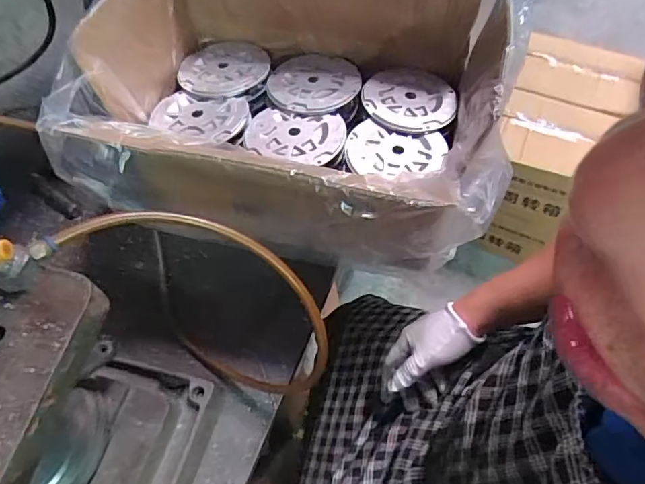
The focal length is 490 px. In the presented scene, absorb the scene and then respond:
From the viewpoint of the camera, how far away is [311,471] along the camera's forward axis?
68.0 centimetres

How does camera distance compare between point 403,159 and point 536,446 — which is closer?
point 536,446

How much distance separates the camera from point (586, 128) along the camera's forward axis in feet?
3.827

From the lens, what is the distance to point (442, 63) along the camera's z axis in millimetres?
705

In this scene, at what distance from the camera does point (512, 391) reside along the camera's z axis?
1.145ft

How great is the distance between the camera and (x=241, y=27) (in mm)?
753

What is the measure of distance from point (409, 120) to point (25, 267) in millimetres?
475

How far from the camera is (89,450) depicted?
1.895 ft

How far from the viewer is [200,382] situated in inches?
25.17

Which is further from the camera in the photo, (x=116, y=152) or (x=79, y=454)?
(x=79, y=454)

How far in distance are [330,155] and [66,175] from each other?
0.307 metres

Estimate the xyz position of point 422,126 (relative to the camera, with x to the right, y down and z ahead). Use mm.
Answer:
(137, -158, 652)

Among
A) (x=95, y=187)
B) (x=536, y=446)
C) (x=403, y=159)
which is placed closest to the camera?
(x=536, y=446)

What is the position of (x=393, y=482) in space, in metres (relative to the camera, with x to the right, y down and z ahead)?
(0.080, 0.266, 0.547)

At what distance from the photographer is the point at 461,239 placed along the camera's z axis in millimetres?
503

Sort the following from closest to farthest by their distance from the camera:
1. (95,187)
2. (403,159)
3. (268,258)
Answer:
1. (268,258)
2. (95,187)
3. (403,159)

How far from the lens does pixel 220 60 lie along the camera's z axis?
748 millimetres

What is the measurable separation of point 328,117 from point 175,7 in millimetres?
287

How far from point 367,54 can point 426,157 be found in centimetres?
20.1

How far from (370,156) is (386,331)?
0.822 ft

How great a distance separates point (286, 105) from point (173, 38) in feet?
0.665

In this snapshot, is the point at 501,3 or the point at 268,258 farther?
the point at 501,3

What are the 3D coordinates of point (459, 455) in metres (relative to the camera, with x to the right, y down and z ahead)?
(0.114, 0.177, 0.405)
